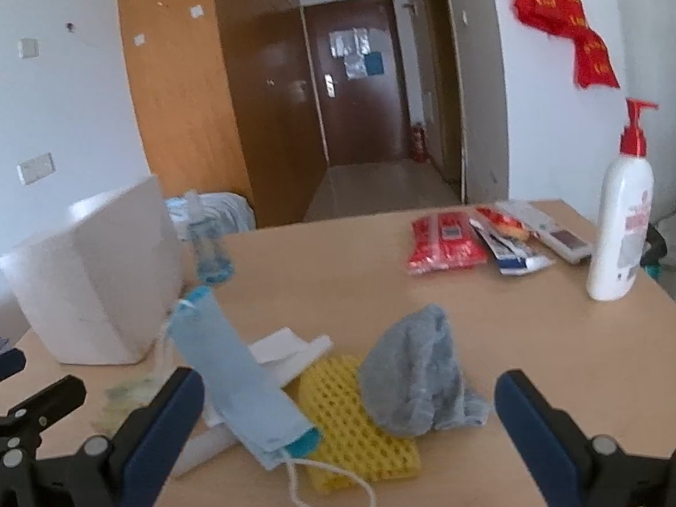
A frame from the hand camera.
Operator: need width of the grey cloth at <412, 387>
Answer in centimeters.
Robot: About 6.5 cm across.
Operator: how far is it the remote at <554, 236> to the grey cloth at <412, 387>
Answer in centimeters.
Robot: roughly 30.0 cm
